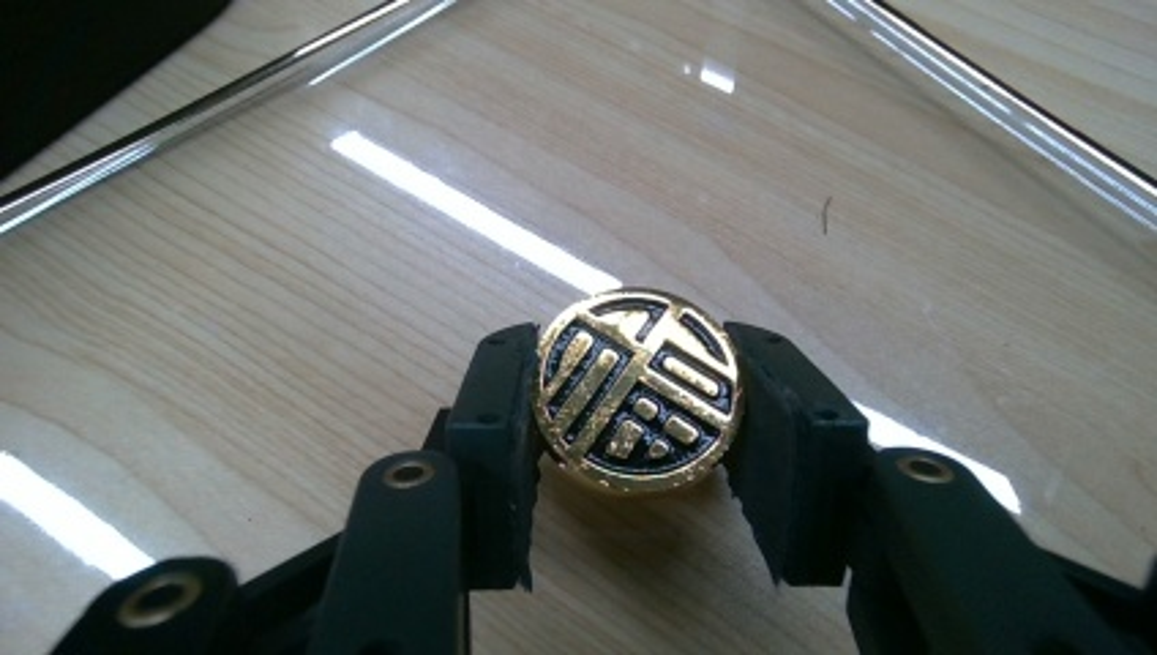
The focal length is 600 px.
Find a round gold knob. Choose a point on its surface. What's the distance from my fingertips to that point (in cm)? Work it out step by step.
Where the fingertips would meet: pixel (624, 361), depth ≈ 11.2 cm
Round gold knob: pixel (637, 383), depth ≈ 8.4 cm
Forward = object depth − fingertip depth = 8.4 − 11.2 = -2.8 cm
Right of the fingertips ≈ 0.0 cm
Down from the fingertips ≈ 0.1 cm
Distance = √(forward² + right² + down²) = √((-2.8)² + 0.0² + 0.1²) = 2.8 cm
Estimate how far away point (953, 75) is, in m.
0.160
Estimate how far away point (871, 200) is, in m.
0.142
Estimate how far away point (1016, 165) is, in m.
0.148
